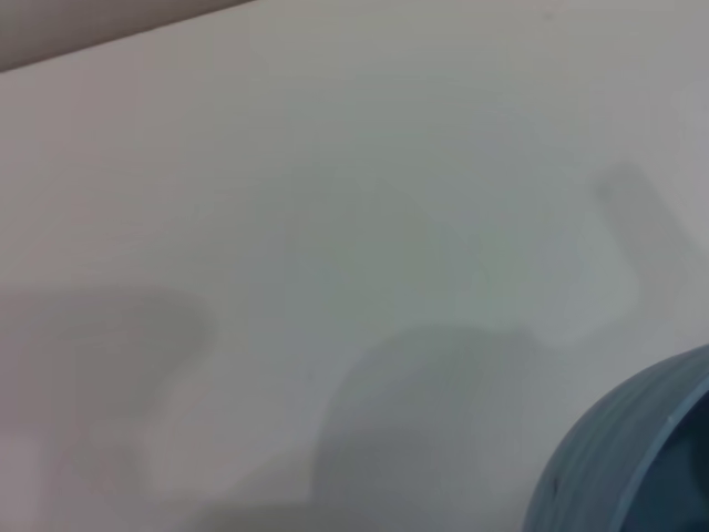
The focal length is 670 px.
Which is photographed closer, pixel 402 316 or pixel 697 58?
pixel 402 316

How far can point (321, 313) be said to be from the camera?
285 mm

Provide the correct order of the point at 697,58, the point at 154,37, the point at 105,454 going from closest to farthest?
1. the point at 105,454
2. the point at 154,37
3. the point at 697,58

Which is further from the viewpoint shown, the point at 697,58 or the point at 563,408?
the point at 697,58

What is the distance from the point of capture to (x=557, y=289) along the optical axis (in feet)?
1.083

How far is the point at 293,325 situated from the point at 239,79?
13.0 centimetres

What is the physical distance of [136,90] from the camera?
1.010 feet

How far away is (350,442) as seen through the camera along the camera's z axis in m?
0.263

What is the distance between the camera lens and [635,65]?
432 millimetres

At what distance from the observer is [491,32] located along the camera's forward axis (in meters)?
0.404

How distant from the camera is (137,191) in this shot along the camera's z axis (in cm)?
28.5

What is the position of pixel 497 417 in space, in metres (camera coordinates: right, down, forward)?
(0.064, 0.063, 0.289)

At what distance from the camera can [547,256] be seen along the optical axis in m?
0.338

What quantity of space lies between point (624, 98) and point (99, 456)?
35.4 cm

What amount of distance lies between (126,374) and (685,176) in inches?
12.93

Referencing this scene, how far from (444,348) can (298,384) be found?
6.9cm

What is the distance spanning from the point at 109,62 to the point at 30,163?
65 millimetres

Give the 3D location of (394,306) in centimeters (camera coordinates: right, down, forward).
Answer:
(2.1, 1.7, 29.8)

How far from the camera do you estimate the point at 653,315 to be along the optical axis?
34.1 cm

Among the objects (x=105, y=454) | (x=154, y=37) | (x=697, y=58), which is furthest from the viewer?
(x=697, y=58)

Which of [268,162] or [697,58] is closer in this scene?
[268,162]

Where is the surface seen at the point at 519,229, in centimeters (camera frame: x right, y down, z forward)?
(8.6, -2.0, 34.0)

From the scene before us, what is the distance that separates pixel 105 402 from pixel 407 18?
26.8cm
